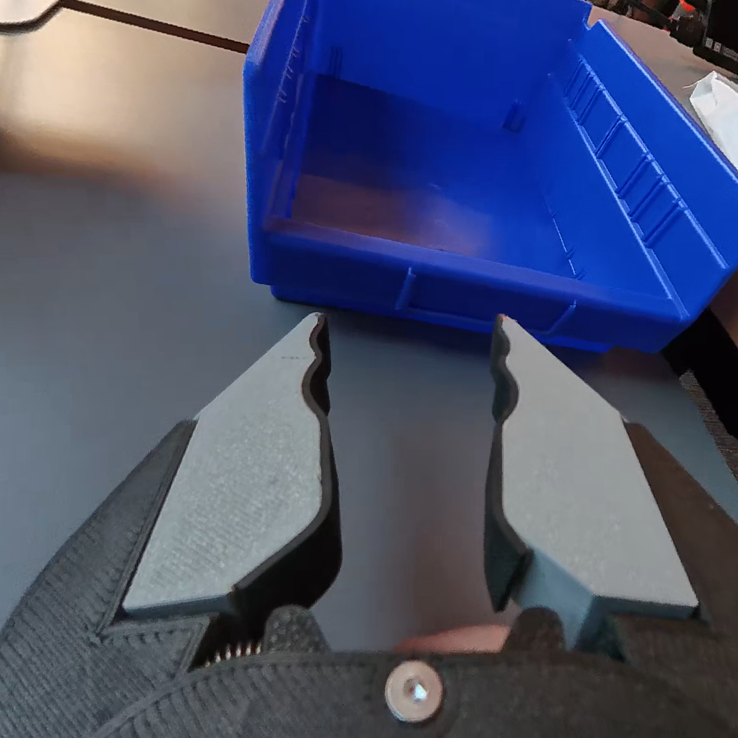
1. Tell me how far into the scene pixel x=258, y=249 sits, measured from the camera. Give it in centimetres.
18.7 cm
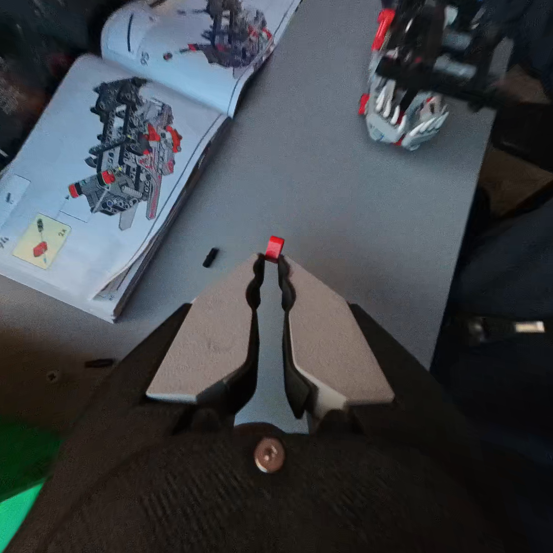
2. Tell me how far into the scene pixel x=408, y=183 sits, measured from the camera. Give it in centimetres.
23.8 cm
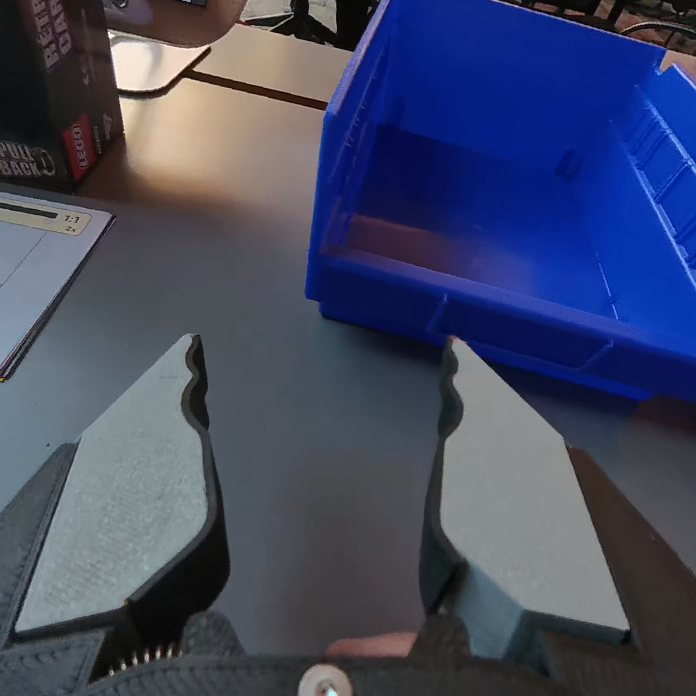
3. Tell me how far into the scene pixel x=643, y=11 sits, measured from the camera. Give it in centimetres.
217.2 cm
